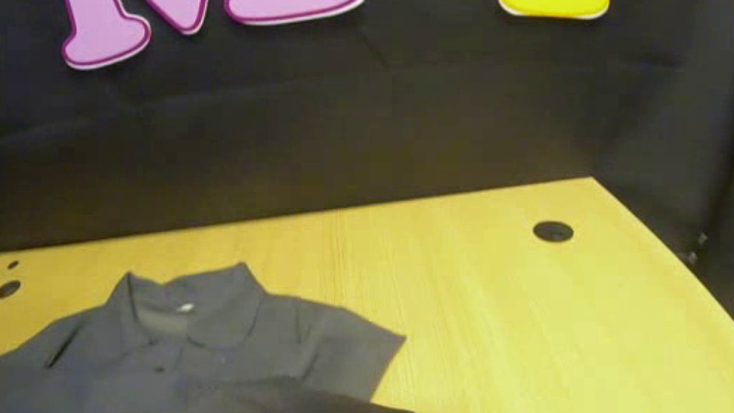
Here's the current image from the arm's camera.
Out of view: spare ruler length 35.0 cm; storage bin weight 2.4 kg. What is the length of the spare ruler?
35.0 cm
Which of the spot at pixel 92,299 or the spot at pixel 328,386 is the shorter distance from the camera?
The spot at pixel 328,386.
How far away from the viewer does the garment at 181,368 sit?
409 mm.
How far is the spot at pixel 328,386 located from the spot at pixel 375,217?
332 mm.
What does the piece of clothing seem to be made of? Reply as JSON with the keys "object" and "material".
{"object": "clothing", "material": "fabric"}
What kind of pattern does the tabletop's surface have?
The tabletop has a fine, streaky wood-grain pattern.
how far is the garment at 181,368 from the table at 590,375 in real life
401 mm.
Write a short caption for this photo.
Dark collared shirt on a table
